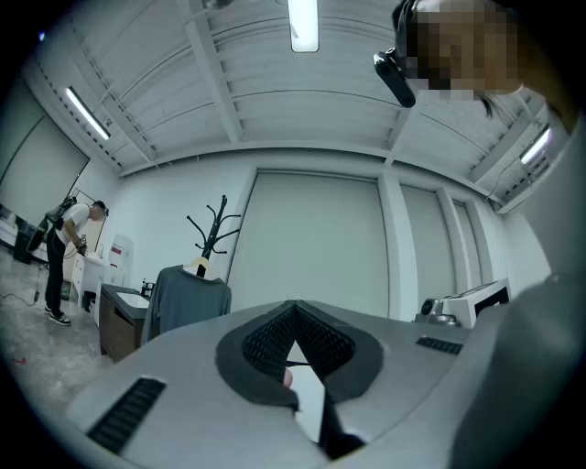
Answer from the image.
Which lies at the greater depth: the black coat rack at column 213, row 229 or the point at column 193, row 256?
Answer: the point at column 193, row 256
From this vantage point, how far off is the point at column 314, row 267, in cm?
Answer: 126.4 cm
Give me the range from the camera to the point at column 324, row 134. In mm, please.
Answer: 1431 mm
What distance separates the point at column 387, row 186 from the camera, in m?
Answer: 1.375 m
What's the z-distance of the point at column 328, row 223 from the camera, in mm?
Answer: 1422 mm
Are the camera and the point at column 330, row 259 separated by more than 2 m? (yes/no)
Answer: no
